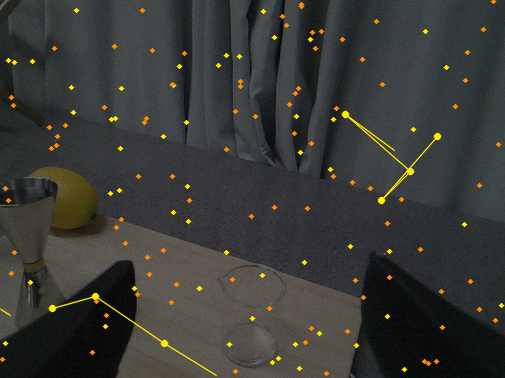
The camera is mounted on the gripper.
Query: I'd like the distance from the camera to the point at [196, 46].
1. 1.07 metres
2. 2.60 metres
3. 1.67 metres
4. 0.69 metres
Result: 4.
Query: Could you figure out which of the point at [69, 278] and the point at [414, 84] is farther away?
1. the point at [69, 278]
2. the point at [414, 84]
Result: 2.
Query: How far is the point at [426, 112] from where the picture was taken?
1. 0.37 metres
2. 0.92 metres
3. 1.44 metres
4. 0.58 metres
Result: 4.
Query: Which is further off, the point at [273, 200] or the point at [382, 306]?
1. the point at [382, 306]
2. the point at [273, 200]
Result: 2.
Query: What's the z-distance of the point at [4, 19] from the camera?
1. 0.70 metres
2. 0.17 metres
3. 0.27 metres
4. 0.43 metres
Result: 1.
